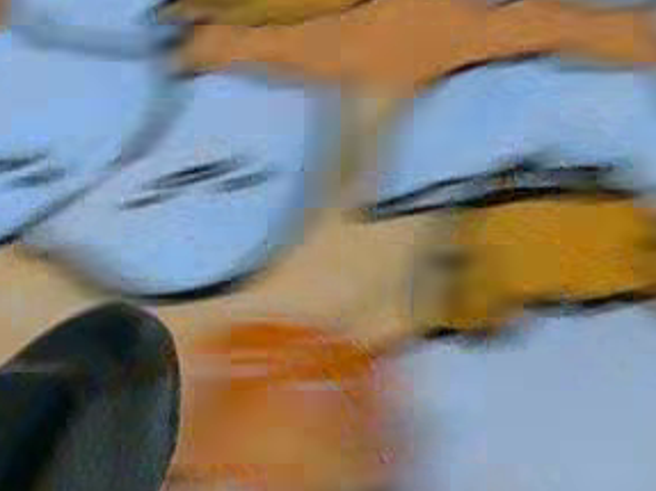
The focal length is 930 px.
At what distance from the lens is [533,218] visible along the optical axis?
0.29 meters

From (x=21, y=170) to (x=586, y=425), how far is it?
221mm

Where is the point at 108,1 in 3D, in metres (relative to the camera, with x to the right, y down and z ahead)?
(-0.102, -0.115, 0.449)

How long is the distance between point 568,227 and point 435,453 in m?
0.10

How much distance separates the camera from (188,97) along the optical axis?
37.1 cm

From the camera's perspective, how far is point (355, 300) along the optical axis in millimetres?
267

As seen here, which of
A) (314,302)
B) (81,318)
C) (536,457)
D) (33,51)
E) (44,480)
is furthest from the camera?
(33,51)

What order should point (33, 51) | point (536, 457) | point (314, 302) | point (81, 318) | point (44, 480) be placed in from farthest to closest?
1. point (33, 51)
2. point (314, 302)
3. point (536, 457)
4. point (81, 318)
5. point (44, 480)

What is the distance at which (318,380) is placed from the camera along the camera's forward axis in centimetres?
24.1

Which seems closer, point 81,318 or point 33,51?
point 81,318

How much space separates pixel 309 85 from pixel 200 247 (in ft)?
0.34

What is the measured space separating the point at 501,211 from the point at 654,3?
0.627ft

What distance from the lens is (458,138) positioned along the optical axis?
0.33 m

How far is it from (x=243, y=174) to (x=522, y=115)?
105mm

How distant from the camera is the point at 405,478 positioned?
22.2 cm

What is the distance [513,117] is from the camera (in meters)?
0.34

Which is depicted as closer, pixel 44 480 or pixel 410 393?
pixel 44 480

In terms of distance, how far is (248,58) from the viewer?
1.289 feet

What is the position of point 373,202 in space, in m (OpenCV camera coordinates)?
(0.016, -0.014, 0.302)

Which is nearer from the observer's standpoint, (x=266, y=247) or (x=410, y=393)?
(x=410, y=393)

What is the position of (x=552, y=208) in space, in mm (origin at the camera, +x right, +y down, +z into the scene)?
(73, -12, 295)

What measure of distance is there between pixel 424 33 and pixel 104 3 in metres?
0.15

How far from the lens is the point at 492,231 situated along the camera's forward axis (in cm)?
28.8
